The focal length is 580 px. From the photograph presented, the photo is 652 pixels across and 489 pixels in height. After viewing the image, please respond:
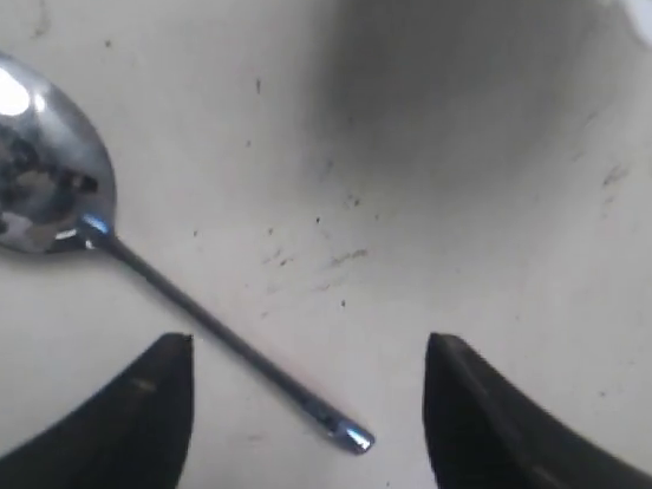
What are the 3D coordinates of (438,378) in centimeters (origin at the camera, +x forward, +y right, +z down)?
(11.0, 2.1, 2.5)

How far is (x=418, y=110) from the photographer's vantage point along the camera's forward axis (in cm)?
17.8

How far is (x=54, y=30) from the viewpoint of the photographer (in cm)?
12.9

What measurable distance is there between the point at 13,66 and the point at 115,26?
24 millimetres

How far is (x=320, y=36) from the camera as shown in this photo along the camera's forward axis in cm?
15.5

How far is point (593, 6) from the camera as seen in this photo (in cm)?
19.1

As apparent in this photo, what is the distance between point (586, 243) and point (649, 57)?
0.075 m

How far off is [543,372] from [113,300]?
0.631ft

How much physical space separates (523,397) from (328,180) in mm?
98

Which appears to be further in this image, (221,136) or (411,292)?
(411,292)

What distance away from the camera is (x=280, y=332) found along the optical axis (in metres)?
0.196

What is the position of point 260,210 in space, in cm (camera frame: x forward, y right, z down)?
(17.2, -1.9, -1.0)

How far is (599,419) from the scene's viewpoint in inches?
12.17

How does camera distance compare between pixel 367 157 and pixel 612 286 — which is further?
pixel 612 286

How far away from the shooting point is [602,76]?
206mm

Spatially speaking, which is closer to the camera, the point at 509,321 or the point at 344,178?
the point at 344,178

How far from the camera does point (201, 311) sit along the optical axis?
0.178 m

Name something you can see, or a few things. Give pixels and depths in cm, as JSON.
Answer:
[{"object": "spoon", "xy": [27, 187], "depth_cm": 14.0}]
